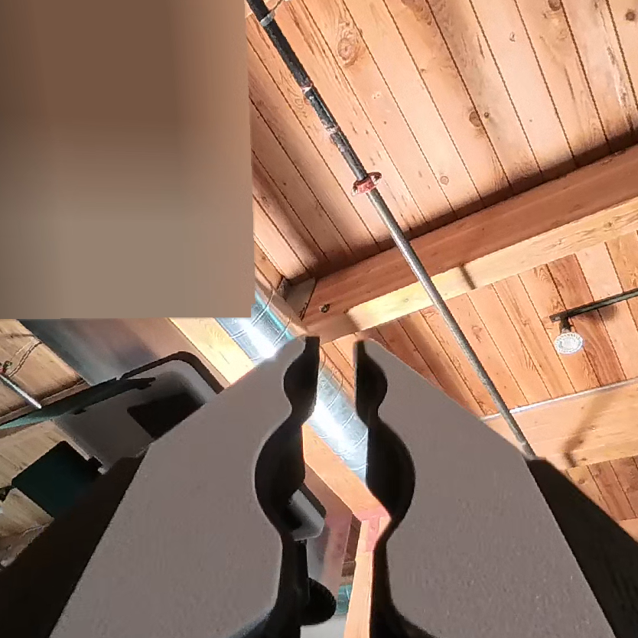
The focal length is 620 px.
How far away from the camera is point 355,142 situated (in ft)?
8.698

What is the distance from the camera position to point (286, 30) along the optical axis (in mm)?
2445

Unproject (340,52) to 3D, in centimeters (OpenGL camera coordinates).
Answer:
(8.8, 96.6, -244.7)

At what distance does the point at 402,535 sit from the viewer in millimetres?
79

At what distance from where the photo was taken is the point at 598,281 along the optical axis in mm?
2798

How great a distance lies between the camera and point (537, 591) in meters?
0.070

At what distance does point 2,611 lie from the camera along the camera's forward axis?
0.228 feet

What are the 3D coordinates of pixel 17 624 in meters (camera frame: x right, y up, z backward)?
(-0.034, -0.035, -0.068)

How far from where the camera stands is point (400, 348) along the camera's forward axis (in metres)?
3.281

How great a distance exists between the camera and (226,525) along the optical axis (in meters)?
0.081

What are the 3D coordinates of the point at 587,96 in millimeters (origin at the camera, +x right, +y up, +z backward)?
(989, 791, -2349)

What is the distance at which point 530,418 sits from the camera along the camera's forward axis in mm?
3286
